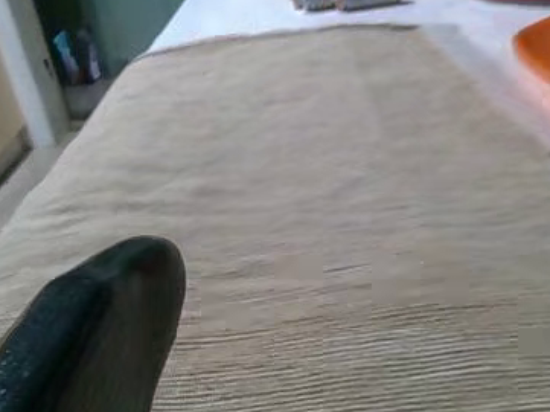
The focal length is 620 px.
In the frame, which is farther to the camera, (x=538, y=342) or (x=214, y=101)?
(x=214, y=101)

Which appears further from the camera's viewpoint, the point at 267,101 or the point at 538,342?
the point at 267,101

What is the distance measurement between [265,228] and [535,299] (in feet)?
0.261

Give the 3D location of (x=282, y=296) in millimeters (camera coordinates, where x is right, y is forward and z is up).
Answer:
(2, 156, -23)

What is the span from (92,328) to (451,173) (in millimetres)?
154

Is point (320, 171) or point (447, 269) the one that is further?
point (320, 171)

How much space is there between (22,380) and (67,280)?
19 mm

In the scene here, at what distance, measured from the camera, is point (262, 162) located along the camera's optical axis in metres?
0.227

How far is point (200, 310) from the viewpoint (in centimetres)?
15.5

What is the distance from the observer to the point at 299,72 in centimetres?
31.2

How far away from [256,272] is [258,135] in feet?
0.309

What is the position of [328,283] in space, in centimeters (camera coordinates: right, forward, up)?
(1.4, 15.9, -2.0)

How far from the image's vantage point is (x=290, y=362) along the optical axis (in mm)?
136

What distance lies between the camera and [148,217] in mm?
199

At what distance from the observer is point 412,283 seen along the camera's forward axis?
0.154m

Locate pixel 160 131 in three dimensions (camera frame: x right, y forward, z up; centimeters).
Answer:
(-4.8, 26.4, 3.1)

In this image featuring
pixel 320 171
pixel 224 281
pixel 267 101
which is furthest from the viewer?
pixel 267 101

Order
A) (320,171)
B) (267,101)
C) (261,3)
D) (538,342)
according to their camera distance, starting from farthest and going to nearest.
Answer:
(261,3) → (267,101) → (320,171) → (538,342)

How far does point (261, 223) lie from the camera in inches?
7.42

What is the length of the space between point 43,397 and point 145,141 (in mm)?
202

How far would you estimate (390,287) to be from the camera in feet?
0.503

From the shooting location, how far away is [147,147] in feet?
0.822

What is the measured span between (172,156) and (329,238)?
89 mm
